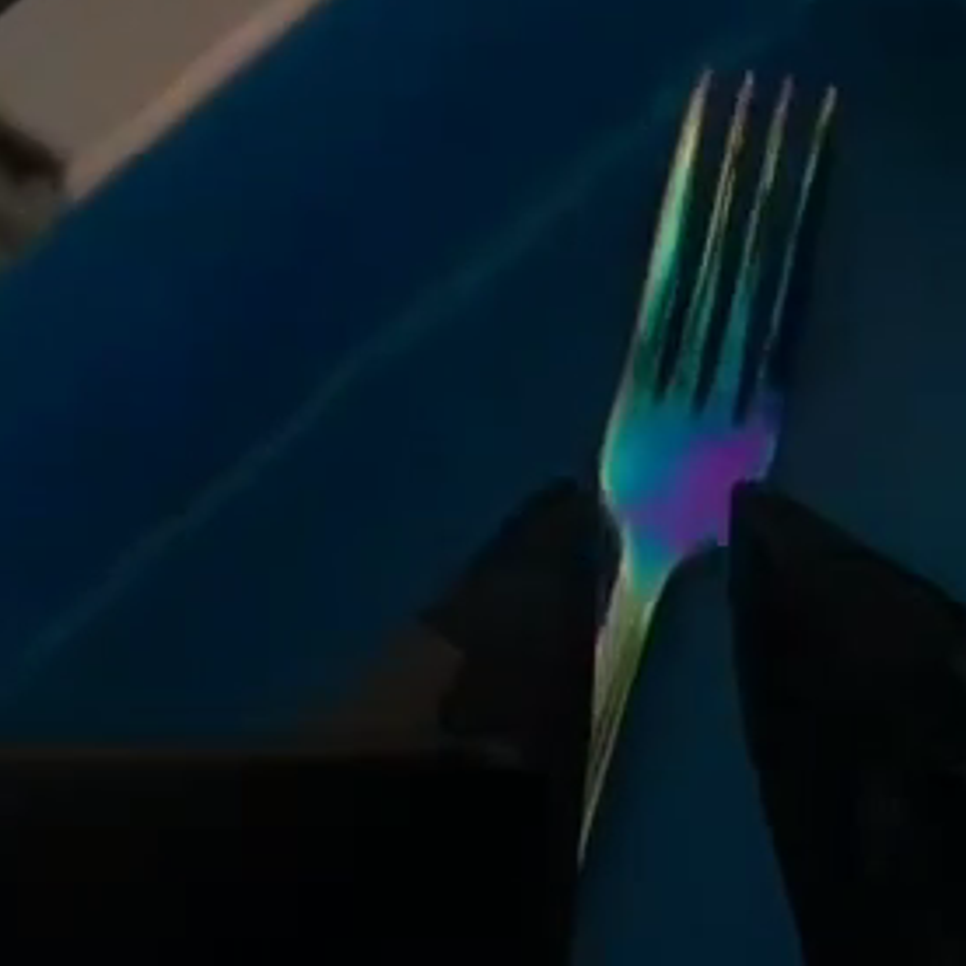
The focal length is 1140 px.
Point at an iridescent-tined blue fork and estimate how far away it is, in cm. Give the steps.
Location: (691, 355)
Edge pixels: (583, 862), (780, 75)
Size in pixels = sqrt((780 - 583)**2 + (862 - 75)**2) = 811 px
Real size ~ 12.4 cm
Depth = focal length * real size / size in pixels = 1140 * 12.4 / 811 = 17.4 cm
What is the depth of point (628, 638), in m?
0.165
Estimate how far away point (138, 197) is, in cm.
14.8
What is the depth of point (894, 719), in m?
0.066
